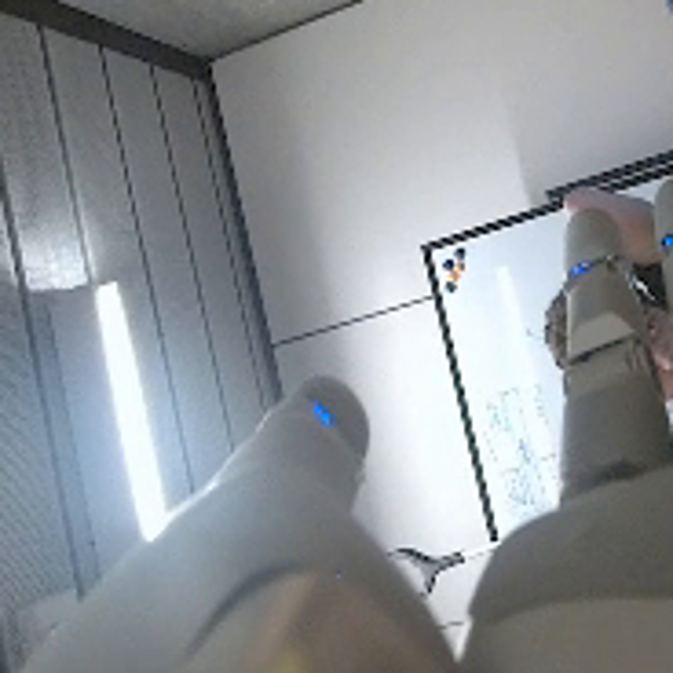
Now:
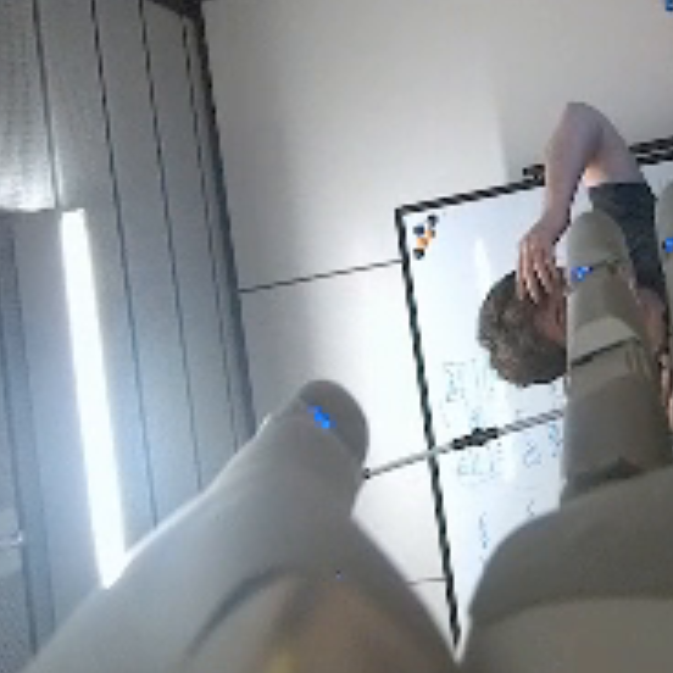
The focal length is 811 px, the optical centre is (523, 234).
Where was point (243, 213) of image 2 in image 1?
[270, 266]
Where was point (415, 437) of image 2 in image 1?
[463, 467]
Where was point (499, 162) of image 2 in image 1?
[520, 188]
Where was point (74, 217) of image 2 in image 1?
[107, 282]
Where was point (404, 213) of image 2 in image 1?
[431, 249]
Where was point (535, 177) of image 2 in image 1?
[559, 199]
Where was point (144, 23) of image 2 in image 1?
[156, 89]
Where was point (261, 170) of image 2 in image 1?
[284, 221]
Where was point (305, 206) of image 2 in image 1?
[331, 252]
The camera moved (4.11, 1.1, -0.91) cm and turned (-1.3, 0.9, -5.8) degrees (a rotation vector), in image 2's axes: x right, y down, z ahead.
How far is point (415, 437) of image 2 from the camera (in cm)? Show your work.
Same point in image 1: (463, 467)
Lens distortion: small, but non-square pixels can throw off triangulation
Depth ≈ 235.4 cm
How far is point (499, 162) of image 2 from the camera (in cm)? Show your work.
Same point in image 1: (520, 188)
Lens distortion: small
Without the rotation = (520, 188) rotated by (1.3, -0.9, 5.8) degrees = (513, 169)
Shift in x = 513 − 499 = 14 px
Pixels from centre = 513 − 523 = -10 px
Depth = (focal length × move right − pixels from centre × move ahead) / shift = (811 × 4.11 − (-10) × (-0.91)) / 14 = (3333.21 − 9.1) / 14 = 3324.11 / 14 = 237.4 cm
